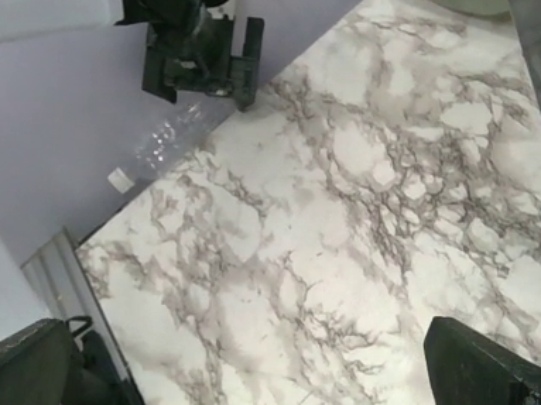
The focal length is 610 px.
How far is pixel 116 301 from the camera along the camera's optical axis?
2.419ft

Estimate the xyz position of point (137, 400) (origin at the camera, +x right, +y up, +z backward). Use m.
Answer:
(-0.142, -0.211, -0.638)

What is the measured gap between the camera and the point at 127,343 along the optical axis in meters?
0.691

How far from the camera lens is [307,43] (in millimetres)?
886

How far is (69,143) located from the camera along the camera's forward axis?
0.792 metres

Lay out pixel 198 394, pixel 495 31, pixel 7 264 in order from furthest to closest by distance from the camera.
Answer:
pixel 495 31, pixel 198 394, pixel 7 264

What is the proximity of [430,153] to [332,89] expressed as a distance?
6.90 inches

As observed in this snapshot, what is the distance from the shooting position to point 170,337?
666mm

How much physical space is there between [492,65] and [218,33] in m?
0.300

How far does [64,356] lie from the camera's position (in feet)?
0.497

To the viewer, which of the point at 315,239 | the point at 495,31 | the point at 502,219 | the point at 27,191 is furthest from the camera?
the point at 27,191

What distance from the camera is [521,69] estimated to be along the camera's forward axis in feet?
2.135

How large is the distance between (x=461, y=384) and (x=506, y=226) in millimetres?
474

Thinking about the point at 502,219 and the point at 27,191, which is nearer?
the point at 502,219

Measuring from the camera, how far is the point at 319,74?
0.794 metres

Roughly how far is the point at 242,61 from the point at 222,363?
35.1 cm

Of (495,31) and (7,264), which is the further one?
(495,31)

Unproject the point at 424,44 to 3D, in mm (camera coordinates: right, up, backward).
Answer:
(181, 185, -736)

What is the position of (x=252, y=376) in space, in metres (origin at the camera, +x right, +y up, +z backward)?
(-0.018, -0.172, -0.592)

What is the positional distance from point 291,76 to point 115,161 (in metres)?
0.263

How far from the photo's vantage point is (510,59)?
26.13 inches

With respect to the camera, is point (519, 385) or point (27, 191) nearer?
point (519, 385)

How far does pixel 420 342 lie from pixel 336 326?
0.084m
